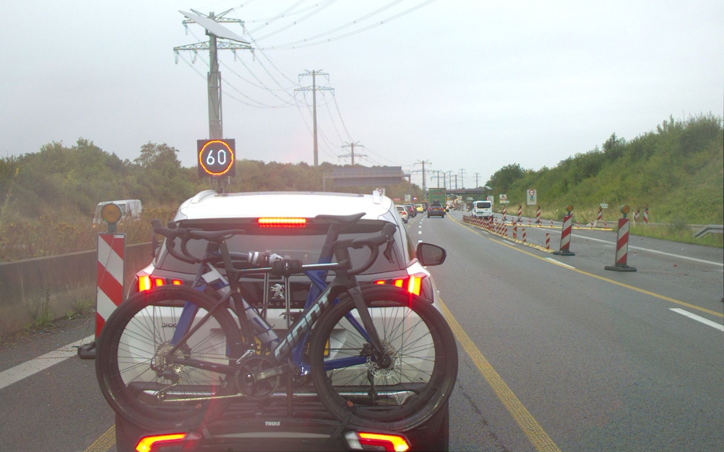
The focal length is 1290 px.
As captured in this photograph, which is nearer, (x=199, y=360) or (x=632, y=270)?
(x=199, y=360)

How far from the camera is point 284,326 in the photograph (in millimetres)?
6457

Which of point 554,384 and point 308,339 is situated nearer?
point 308,339

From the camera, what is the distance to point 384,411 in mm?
5872

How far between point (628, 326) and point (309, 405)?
10640 millimetres

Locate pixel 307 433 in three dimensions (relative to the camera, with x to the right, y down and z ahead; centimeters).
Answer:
(-23, 94, 579)

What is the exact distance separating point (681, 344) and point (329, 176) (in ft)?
29.7

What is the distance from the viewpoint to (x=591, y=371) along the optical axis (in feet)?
38.9

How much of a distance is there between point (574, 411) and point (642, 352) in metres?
3.77

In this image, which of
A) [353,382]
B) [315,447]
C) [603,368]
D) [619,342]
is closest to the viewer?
[315,447]

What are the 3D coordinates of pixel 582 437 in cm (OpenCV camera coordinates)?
(144, 139, 834)

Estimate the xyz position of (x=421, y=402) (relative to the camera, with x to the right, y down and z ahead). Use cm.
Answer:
(28, 82, 588)

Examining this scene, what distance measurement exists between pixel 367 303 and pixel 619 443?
9.93ft

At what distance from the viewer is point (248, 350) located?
6182mm

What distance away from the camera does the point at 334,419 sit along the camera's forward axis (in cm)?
580

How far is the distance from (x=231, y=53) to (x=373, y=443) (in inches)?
1341

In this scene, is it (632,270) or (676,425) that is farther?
(632,270)

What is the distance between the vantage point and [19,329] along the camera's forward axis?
1396cm

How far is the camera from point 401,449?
19.0 feet

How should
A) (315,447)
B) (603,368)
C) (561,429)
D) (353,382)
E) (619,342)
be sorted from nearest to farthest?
(315,447)
(353,382)
(561,429)
(603,368)
(619,342)

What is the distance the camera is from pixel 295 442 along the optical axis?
569 cm

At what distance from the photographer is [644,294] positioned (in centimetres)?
2155

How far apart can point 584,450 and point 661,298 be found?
13.0 m
